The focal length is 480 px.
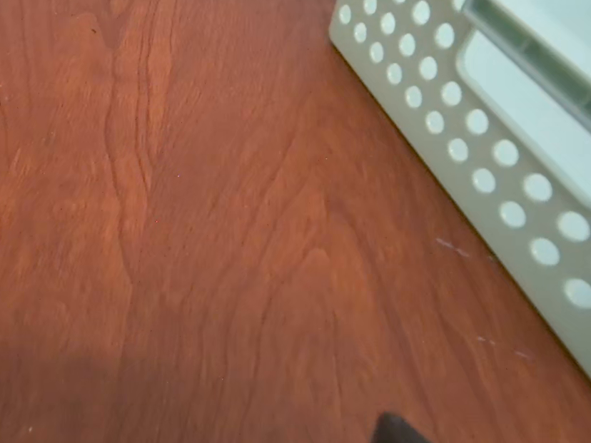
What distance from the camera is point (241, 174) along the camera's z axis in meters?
0.22

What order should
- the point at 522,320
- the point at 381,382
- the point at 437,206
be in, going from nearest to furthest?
the point at 381,382 < the point at 522,320 < the point at 437,206

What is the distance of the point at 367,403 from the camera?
0.18 metres

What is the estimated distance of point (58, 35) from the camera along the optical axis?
0.800ft

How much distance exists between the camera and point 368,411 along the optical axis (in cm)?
18.1

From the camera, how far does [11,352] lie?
0.510ft

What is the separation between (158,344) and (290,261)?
6.1cm

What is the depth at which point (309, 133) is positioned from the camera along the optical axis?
0.24 m

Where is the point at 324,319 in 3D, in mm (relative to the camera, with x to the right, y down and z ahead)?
(8, 33, 194)

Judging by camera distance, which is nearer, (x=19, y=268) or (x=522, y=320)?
(x=19, y=268)

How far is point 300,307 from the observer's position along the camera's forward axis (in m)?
0.19

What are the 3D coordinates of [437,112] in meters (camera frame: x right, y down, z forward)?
(0.053, -0.043, 0.218)

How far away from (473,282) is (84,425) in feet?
0.50

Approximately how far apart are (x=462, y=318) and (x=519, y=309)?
21mm

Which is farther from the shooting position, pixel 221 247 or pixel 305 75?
pixel 305 75

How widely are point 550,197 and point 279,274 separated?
3.50 inches

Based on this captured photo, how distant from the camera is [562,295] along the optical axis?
0.19 metres

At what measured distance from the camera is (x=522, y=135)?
18.6cm

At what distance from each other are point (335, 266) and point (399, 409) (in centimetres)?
4.9

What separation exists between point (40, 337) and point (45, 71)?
0.14m

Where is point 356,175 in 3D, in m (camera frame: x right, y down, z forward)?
(0.024, -0.020, 0.233)

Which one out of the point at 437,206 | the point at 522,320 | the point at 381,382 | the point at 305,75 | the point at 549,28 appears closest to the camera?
the point at 549,28
